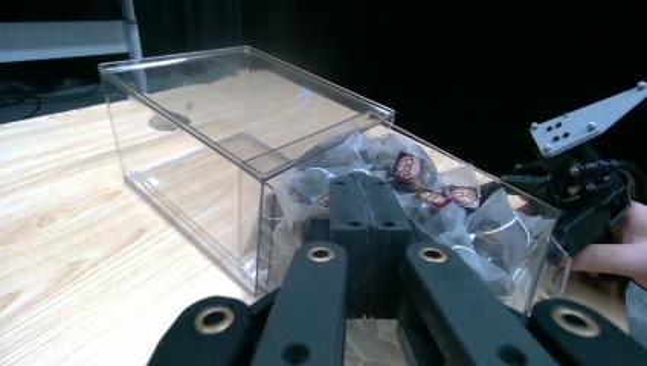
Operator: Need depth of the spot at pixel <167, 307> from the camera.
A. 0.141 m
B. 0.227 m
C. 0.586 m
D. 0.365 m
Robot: B.
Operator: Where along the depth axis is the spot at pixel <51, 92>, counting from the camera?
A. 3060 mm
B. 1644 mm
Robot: B.
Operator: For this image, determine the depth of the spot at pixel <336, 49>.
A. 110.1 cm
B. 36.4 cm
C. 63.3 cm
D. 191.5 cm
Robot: A.
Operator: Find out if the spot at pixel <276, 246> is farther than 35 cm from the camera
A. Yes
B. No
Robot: B.
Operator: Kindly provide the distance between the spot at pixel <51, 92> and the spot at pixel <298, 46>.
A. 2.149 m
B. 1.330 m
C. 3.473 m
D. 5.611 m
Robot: B.
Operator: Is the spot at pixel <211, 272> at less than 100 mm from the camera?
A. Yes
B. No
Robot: B.
